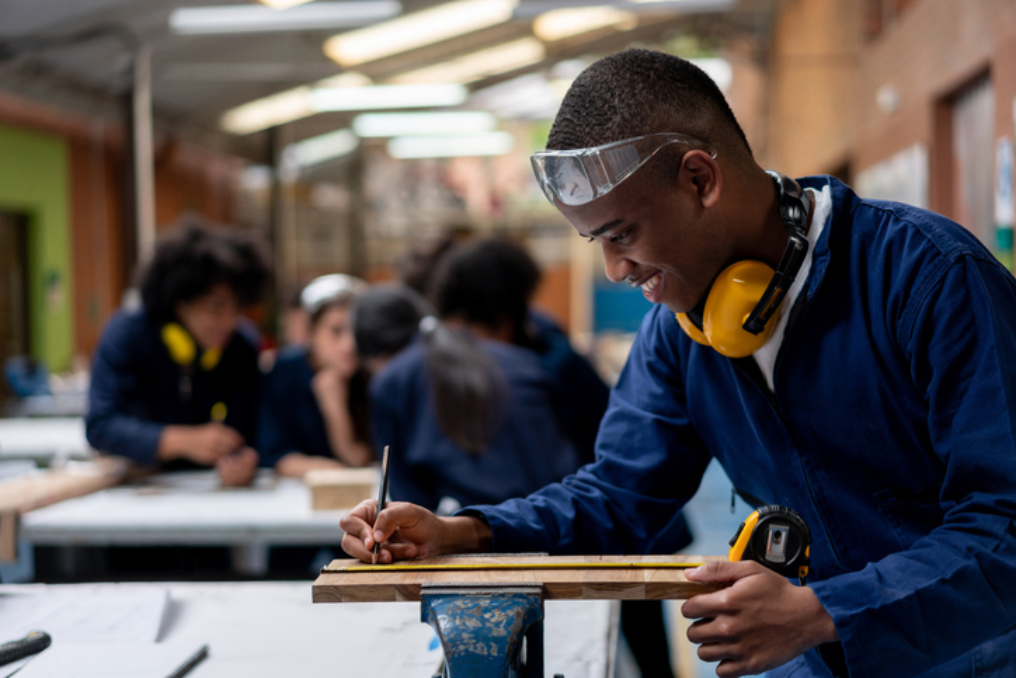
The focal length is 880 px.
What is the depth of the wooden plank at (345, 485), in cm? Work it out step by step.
Opposite edges: (303, 480), (378, 477)
Physical size ≈ 21.3 cm
Size in the image = sqrt((378 - 303)^2 + (480 - 477)^2) = 75 px
Distance = focal length * physical size / size in the image = 880 * 21.3 / 75 = 249.9 cm
